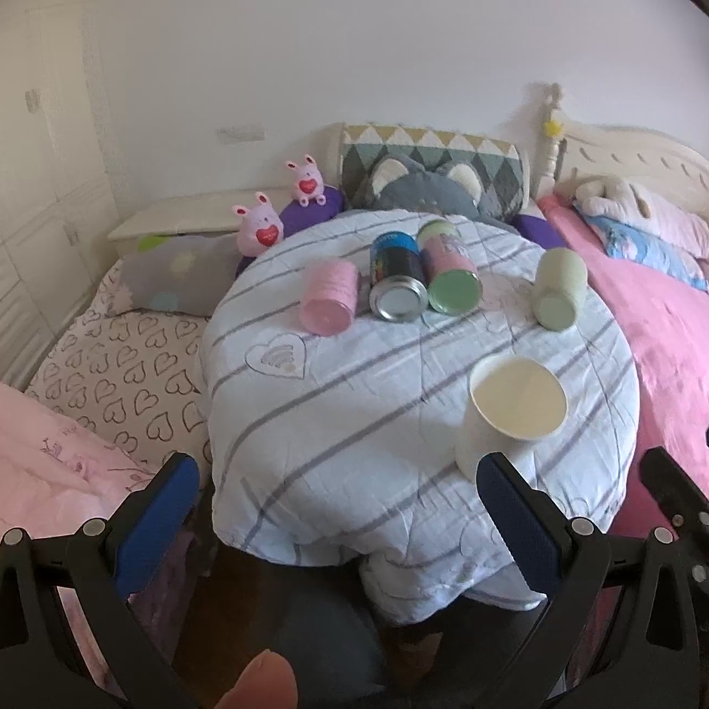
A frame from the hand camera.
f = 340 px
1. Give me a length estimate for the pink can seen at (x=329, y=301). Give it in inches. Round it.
3 inches
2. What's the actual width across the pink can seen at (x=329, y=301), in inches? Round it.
2 inches
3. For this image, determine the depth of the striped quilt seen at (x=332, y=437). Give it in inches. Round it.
11 inches
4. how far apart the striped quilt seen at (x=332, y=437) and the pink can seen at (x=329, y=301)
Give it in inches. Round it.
5 inches
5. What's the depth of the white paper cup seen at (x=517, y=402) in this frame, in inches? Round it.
8 inches
